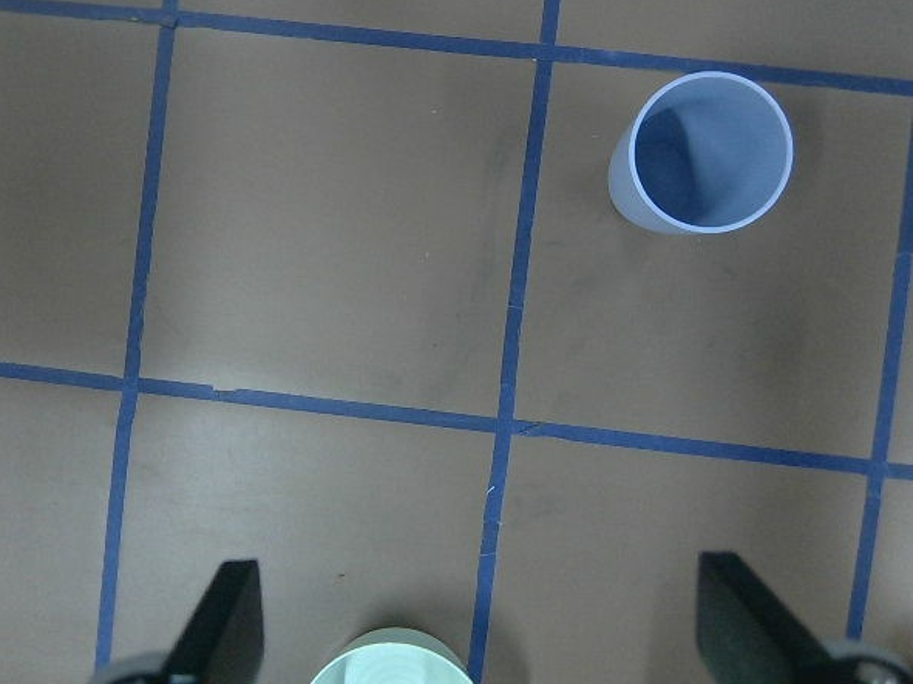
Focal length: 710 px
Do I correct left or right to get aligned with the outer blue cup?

Relative to the gripper, the outer blue cup is on the right.

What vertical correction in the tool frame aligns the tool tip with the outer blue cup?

The TCP, moving up or down in the tool frame to center on the outer blue cup, needs to go 4.9 inches up.

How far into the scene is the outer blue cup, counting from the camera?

The outer blue cup is at a depth of 17.0 inches.

